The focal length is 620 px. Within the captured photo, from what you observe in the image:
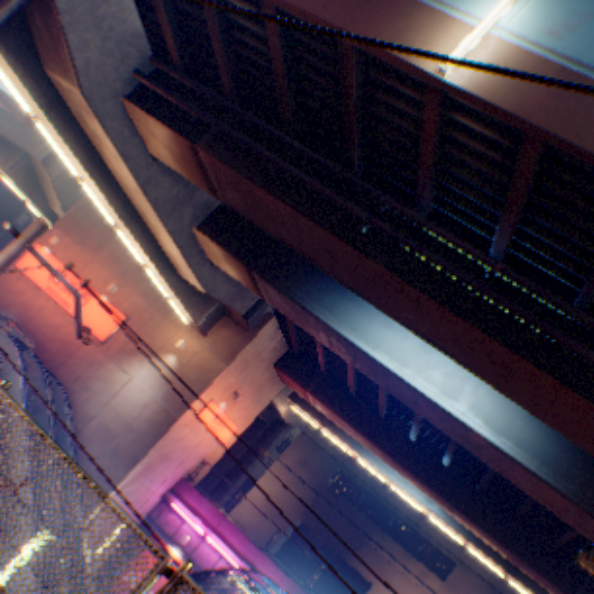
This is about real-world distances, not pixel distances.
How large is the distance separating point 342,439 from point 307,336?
7.86m

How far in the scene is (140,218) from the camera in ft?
66.4

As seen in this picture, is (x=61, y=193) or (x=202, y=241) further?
(x=61, y=193)

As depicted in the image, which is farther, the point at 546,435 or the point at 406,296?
the point at 546,435

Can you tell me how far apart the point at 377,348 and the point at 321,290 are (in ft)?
8.29

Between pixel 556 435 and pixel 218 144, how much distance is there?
10858mm

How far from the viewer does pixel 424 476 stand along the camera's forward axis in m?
26.1

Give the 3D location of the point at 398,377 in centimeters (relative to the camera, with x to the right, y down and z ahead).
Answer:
(282, 228, 1693)

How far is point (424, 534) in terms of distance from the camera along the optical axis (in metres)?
44.6

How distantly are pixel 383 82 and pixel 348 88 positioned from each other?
0.66 meters

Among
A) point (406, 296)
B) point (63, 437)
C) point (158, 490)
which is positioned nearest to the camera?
point (406, 296)

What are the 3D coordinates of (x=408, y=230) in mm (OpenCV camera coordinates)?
(2228, -1271, 12558)

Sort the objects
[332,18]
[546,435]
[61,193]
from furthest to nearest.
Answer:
1. [61,193]
2. [546,435]
3. [332,18]

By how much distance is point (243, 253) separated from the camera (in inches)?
769

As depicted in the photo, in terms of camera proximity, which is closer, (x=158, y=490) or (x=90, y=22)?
(x=90, y=22)

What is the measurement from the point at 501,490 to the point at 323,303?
1233cm

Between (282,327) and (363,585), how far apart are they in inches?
1042

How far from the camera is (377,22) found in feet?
34.1

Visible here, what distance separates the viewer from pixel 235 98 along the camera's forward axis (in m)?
14.5

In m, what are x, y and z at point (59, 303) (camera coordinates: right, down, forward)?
(-10.94, 0.45, 28.95)

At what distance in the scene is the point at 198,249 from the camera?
2098cm

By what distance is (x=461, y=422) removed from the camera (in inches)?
632

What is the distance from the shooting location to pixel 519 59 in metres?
9.57
